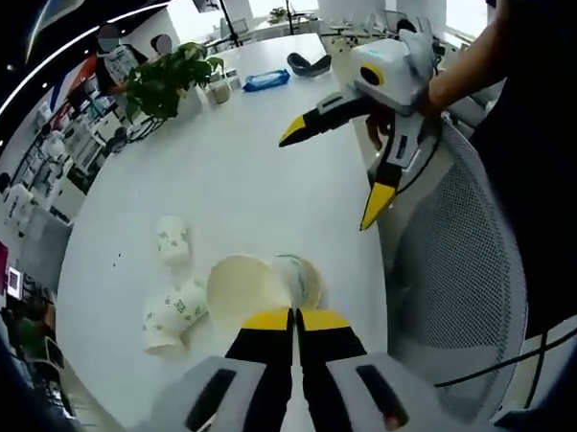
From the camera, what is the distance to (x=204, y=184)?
432 mm

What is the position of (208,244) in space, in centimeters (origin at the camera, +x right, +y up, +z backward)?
(-14.8, -5.4, -35.2)

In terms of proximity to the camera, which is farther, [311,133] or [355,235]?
[355,235]

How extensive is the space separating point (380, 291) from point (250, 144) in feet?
1.385

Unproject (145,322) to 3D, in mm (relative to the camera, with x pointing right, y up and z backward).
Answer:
(-235, -175, -235)

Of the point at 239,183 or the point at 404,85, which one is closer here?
the point at 404,85

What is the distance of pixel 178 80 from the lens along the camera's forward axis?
483mm

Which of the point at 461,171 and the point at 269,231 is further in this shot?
the point at 269,231

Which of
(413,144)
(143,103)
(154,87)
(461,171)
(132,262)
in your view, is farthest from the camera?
(143,103)

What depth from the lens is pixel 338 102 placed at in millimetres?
210

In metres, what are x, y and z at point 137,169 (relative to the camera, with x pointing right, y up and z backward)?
(-0.541, 0.164, -0.562)

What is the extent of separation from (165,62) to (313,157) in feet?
2.008

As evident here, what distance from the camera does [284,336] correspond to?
0.077m

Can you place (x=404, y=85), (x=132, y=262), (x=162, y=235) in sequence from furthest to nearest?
(x=132, y=262) > (x=162, y=235) > (x=404, y=85)

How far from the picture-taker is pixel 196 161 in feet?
1.589

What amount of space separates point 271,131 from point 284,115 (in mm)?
77

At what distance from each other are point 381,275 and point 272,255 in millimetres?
174

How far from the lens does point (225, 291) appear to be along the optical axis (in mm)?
127

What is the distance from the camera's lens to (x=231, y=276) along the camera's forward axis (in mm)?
127

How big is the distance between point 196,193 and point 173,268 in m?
0.177

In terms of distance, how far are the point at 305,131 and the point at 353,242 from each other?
181 mm

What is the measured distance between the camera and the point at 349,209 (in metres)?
0.334

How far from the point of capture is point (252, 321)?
9.1cm
